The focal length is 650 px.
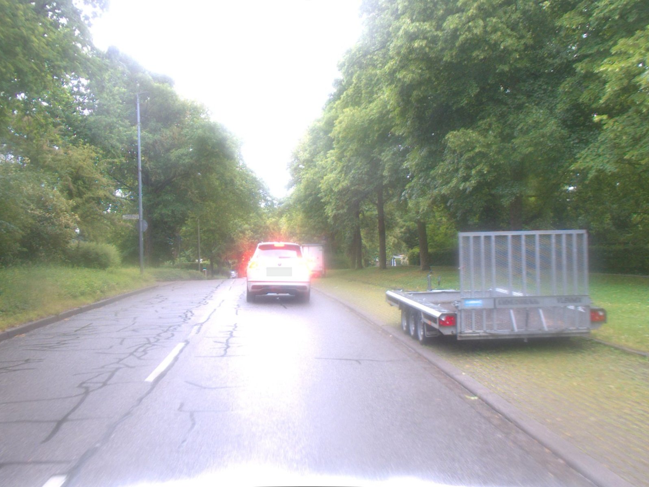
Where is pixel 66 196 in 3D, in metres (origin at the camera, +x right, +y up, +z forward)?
(-10.31, 1.78, 25.90)

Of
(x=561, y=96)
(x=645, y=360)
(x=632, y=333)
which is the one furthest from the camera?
(x=561, y=96)

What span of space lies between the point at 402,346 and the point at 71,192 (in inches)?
818

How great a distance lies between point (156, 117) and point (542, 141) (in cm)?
3266

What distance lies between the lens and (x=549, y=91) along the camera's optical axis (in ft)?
67.7

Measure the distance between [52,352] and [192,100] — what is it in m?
38.5

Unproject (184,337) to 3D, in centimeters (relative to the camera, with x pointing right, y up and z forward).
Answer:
(-233, -149, 1081)

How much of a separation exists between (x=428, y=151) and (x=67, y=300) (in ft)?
39.4

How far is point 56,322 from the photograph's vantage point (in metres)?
14.7

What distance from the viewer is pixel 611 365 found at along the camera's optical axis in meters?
8.02

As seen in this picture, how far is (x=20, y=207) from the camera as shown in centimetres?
1818

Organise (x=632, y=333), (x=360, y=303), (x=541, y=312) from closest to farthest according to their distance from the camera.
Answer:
(x=632, y=333) → (x=541, y=312) → (x=360, y=303)

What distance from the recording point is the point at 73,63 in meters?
11.1

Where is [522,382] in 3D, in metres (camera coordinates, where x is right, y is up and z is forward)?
(2.16, -1.44, 7.24)

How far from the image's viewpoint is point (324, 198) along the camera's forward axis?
28.1 meters

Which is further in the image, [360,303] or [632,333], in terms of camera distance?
[360,303]

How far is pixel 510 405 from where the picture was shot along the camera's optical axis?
6.32 m

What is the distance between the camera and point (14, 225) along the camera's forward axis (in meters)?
18.2

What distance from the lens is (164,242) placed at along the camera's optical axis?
52.0 metres

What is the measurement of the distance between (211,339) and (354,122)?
17538 mm

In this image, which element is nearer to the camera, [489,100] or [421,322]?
[421,322]

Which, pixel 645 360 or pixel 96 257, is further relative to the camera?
pixel 96 257

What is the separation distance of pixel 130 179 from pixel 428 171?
36.4 m
